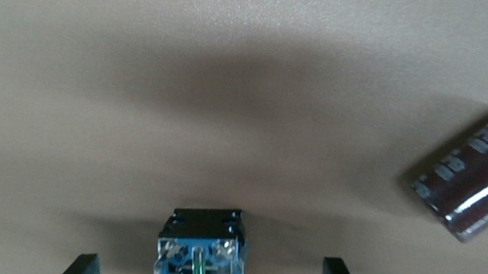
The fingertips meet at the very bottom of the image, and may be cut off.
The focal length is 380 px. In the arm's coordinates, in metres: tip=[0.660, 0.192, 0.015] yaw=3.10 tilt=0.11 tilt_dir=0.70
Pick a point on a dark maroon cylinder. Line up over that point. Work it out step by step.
Dark maroon cylinder: pixel (484, 175)
Spot straight below the gripper: (214, 265)
Offset right in the picture ~ 0.104 m
Offset up in the picture ~ 0.044 m
Picture right, in the arm's axes = (cos(yaw), sin(yaw)) = (cos(3.10), sin(3.10)) = (-0.999, 0.042)
Picture up, in the arm's axes = (-sin(yaw), cos(yaw)) = (-0.042, -0.999)
Move = offset right * picture right + offset up * picture up = 0.104 * (-0.999, 0.042) + 0.044 * (-0.042, -0.999) = (-0.106, -0.040) m
New position = tip + move = (0.660, 0.192) + (-0.106, -0.040) = (0.554, 0.152) m
Length of the move = sqrt((-0.106)**2 + (-0.040)**2) = 0.113 m
Already lined up (within 0.02 m)? 0.113 >= 0.02, so no
